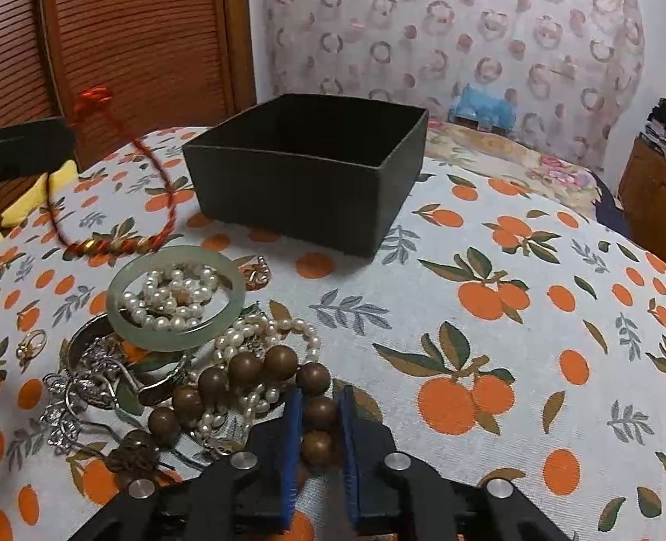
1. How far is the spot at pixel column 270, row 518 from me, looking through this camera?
5.9 cm
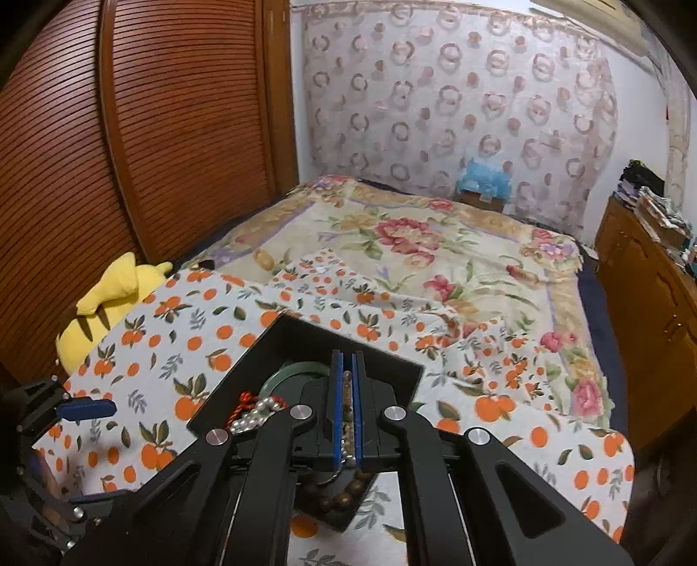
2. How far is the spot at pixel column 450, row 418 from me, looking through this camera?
20.3 cm
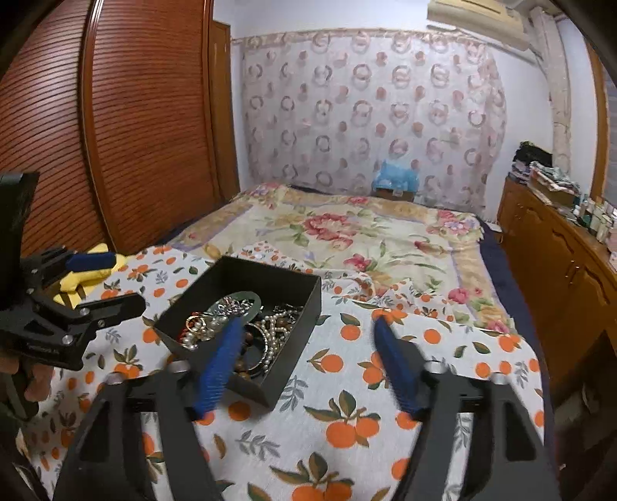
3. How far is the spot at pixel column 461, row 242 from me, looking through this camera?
95.0 cm
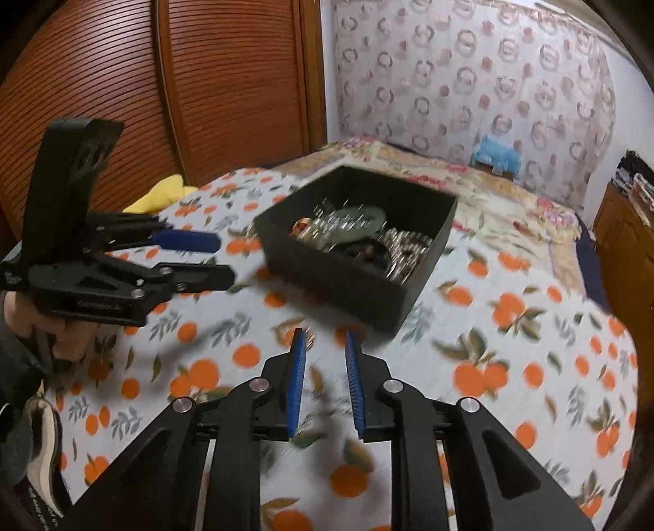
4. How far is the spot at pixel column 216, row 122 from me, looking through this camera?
78.3 cm
